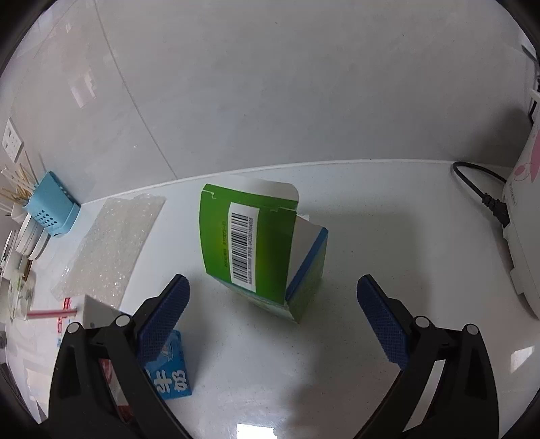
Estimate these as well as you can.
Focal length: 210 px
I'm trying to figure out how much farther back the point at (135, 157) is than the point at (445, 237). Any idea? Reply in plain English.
Estimated 0.082 m.
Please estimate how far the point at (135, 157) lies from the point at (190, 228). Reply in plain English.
About 0.146 m apart.
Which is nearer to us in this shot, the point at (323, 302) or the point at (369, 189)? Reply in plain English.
That's the point at (323, 302).
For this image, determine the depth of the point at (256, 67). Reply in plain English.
0.158 m, roughly.
